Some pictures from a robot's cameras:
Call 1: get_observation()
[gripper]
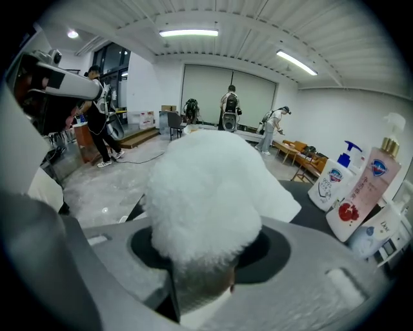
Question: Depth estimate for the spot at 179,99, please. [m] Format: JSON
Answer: {"estimate_m": 3.2}

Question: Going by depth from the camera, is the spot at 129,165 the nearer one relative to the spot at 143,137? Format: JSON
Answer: {"estimate": true}

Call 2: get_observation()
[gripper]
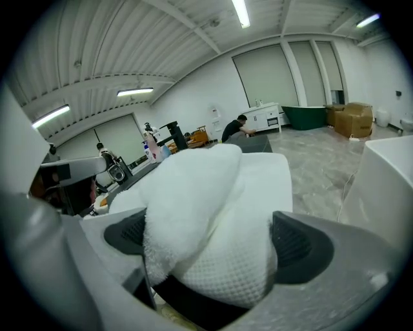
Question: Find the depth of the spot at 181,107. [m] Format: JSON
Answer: {"estimate_m": 3.6}

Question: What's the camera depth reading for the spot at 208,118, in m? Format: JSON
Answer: {"estimate_m": 3.4}

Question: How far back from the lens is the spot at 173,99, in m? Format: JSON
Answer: {"estimate_m": 3.5}

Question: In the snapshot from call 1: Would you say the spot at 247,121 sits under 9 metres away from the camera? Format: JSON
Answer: {"estimate": true}

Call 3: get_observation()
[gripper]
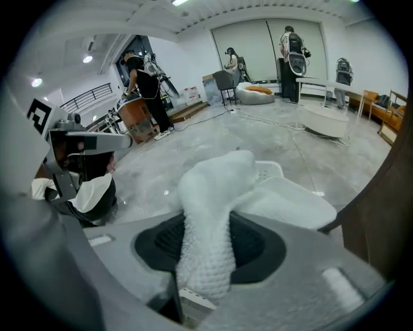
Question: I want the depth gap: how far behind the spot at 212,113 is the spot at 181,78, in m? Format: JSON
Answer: {"estimate_m": 1.1}

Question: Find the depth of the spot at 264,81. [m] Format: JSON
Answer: {"estimate_m": 2.4}

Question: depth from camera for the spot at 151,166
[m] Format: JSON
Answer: {"estimate_m": 0.9}

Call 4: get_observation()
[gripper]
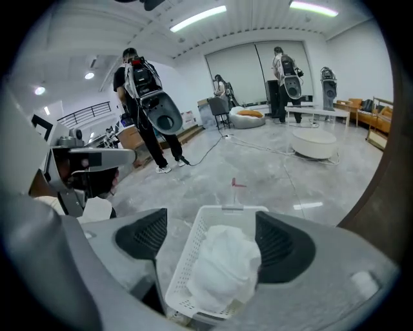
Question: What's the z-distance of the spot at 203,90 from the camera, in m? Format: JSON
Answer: {"estimate_m": 3.1}

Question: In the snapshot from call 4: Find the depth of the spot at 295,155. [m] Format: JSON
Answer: {"estimate_m": 0.8}

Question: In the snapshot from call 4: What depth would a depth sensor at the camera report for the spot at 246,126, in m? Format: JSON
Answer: {"estimate_m": 2.0}

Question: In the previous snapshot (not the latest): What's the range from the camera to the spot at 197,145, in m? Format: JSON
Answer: {"estimate_m": 0.9}

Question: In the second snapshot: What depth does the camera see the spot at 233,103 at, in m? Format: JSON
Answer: {"estimate_m": 2.8}

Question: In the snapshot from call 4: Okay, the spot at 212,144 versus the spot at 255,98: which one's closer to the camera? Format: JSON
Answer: {"estimate": "spot at 212,144"}

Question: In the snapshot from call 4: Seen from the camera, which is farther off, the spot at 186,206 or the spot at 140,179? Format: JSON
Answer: {"estimate": "spot at 140,179"}

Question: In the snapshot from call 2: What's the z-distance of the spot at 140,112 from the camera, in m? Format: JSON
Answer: {"estimate_m": 3.7}

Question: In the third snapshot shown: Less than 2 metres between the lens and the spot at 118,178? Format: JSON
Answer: {"estimate": true}

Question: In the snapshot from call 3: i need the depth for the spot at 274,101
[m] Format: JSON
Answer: {"estimate_m": 1.8}

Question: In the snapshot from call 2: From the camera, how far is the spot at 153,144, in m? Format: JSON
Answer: {"estimate_m": 0.6}

